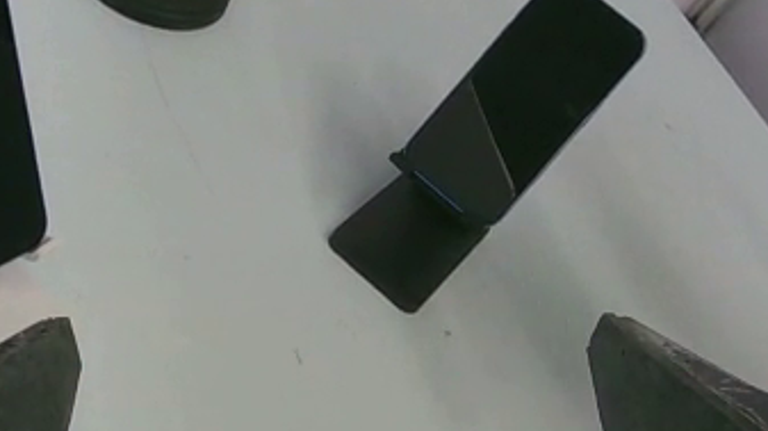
sideways alignment to the phone at (527, 90):
11 cm right.
the stand at (402, 249) L/R:
Right.
